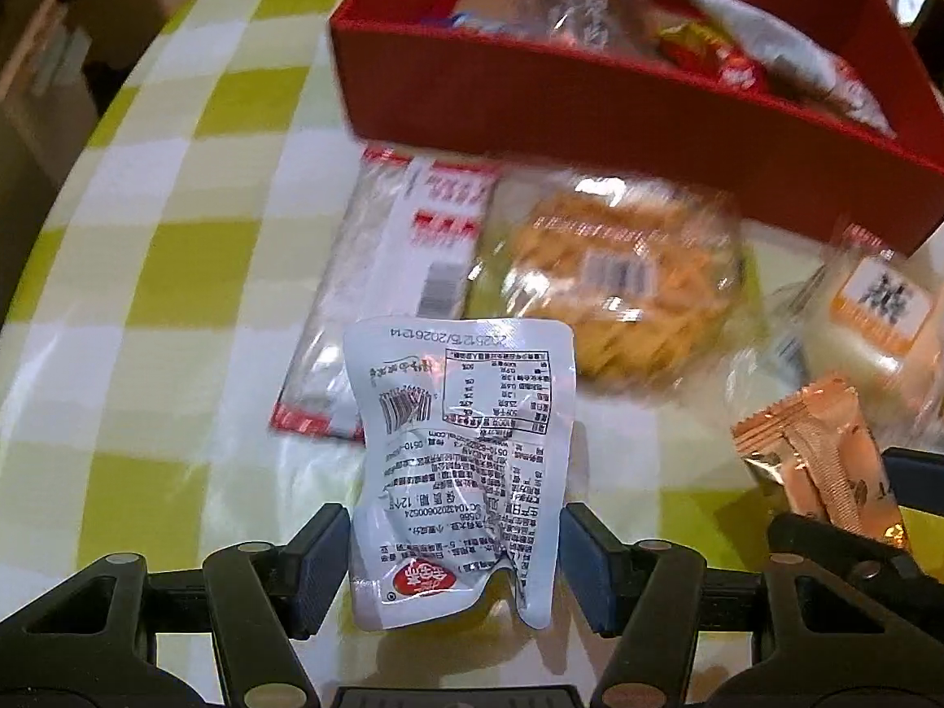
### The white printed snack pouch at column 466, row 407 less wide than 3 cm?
Nope

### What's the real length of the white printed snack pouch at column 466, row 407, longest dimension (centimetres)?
Around 7.6 cm

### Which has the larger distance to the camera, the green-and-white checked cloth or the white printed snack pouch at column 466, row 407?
The green-and-white checked cloth

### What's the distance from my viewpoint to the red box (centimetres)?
Around 23.1 cm

